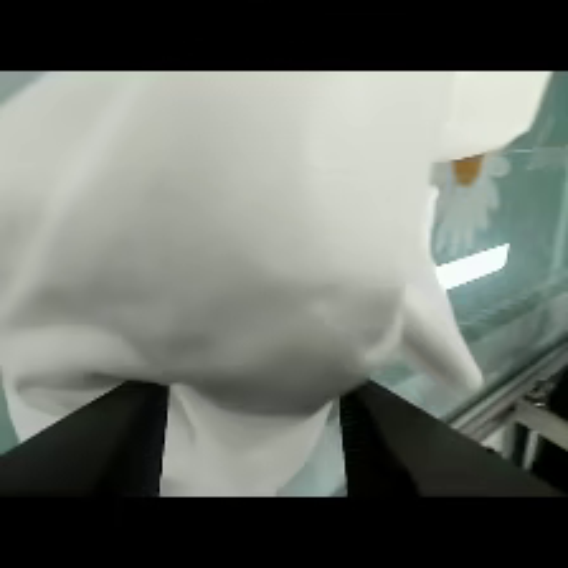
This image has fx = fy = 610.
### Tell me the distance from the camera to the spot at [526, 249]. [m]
0.466 m

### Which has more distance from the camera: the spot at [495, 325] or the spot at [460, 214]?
the spot at [495, 325]

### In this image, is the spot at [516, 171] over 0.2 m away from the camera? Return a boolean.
true

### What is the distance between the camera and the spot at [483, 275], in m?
0.420 m

